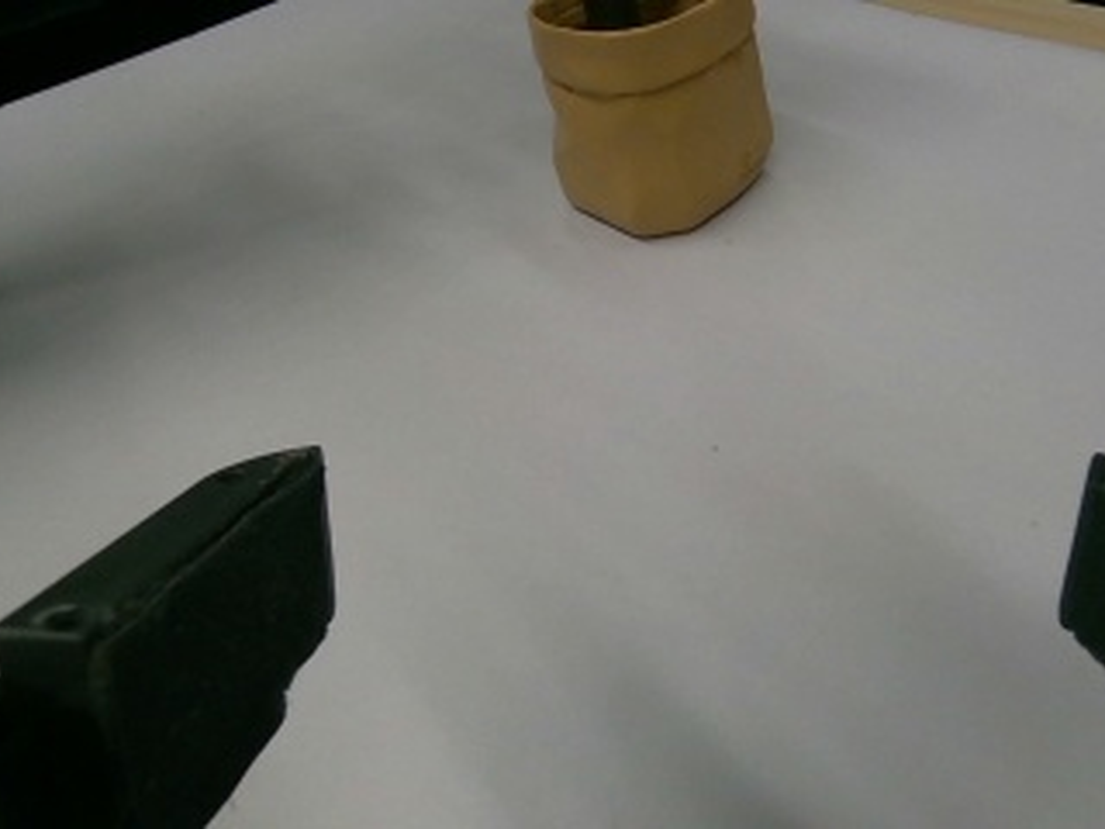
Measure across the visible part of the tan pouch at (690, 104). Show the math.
Real size ≈ 7.7 cm
Edge pixels: (556, 125), (764, 93)
Size in the image = sqrt((764 - 556)^2 + (125 - 93)^2) = 210 px
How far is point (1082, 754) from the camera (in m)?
0.148
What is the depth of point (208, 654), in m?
0.067
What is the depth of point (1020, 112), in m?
0.305
